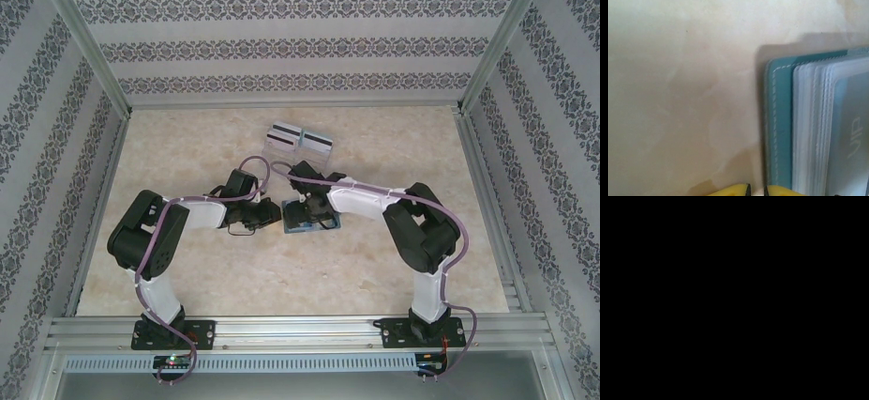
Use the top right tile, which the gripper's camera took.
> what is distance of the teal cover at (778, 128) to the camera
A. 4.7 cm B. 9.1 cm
B
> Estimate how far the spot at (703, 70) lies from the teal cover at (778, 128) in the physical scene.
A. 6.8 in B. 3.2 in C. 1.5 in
C
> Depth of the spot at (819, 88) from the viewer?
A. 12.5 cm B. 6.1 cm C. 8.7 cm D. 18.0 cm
C
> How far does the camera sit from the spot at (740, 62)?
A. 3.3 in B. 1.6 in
A
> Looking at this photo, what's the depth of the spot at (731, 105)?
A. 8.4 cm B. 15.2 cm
A
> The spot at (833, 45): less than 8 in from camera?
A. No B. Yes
B
